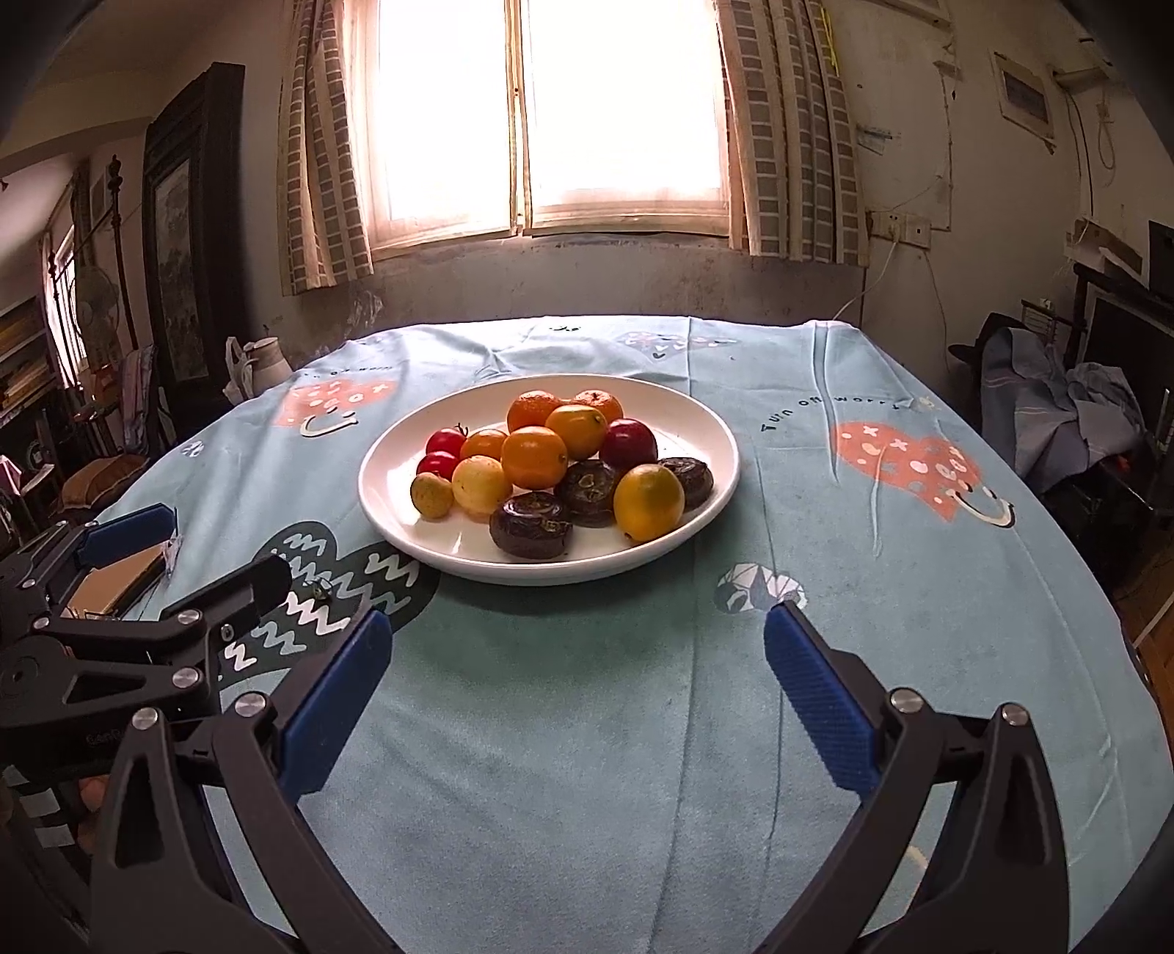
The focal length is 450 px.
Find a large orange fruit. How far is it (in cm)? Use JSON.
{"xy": [532, 452], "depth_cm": 25.8}
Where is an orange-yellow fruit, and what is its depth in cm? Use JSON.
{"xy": [580, 425], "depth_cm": 27.5}
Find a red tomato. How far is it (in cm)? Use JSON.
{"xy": [438, 461], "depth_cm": 28.9}
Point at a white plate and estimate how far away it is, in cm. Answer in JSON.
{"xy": [389, 475], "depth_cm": 30.4}
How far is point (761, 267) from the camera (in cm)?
100.2
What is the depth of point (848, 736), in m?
0.06
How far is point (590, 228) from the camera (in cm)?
103.0
